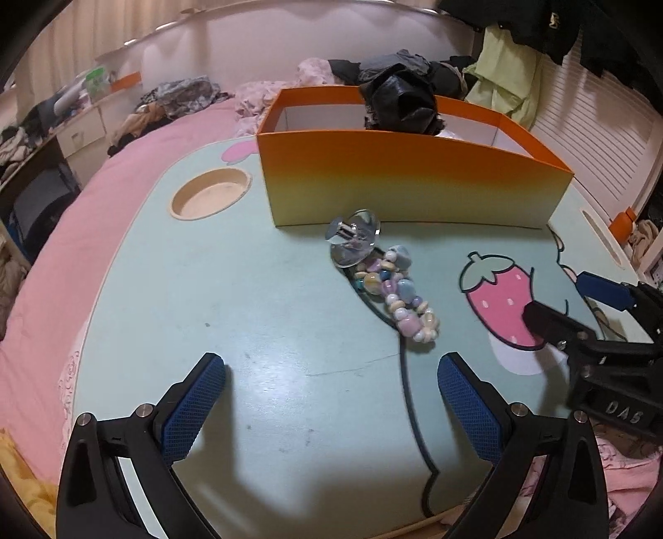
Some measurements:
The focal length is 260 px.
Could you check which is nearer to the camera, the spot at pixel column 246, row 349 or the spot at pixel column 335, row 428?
The spot at pixel column 335, row 428
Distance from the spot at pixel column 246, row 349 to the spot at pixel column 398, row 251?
3.5 in
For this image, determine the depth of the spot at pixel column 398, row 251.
4.9 in
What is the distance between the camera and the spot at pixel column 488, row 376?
4.2 in
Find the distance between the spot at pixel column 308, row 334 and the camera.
4.9 in
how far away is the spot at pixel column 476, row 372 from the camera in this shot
4.3 in
